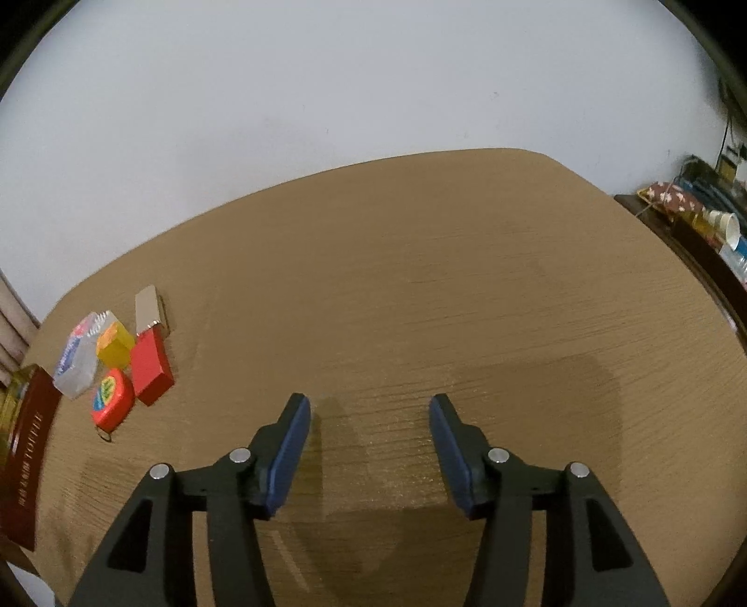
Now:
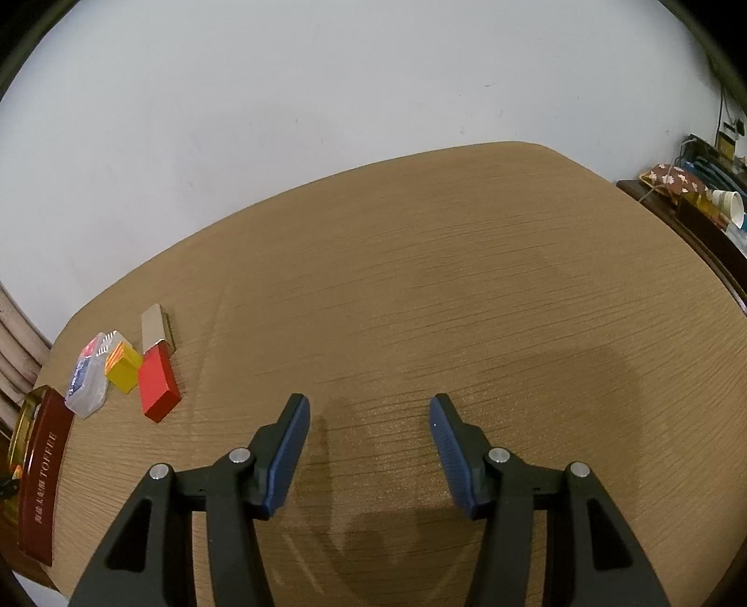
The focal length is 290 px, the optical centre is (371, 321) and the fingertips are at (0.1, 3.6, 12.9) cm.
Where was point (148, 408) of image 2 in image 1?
[140, 391]
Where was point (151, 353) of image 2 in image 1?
[144, 335]
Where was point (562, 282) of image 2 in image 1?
[556, 289]
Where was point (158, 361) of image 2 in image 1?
[151, 343]
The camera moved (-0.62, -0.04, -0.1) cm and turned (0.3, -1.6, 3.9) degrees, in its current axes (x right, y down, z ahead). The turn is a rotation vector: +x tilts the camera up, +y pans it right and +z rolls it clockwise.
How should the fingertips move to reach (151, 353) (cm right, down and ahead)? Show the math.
Same point in image 1: (144, 335)
Lens distortion: too large to triangulate
Depth ≈ 20.4 cm
Right of the camera ≈ -19.9 cm
Down from the camera ≈ 2.9 cm
Offset = (right, down, depth) - fingertips = (-19.9, 2.9, 20.4) - (0.1, 3.6, 12.9) = (-20.0, -0.7, 7.5) cm
Between the fingers? no
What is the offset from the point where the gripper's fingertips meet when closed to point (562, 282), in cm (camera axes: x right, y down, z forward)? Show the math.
Same point in image 1: (556, 289)
Lens distortion: too large to triangulate
Depth ≈ 15.9 cm
Right of the camera ≈ 12.5 cm
Down from the camera ≈ -2.6 cm
Offset = (right, down, depth) - fingertips = (12.5, -2.6, 15.9) - (0.1, 3.6, 12.9) = (12.4, -6.2, 3.0) cm
Between the fingers? no
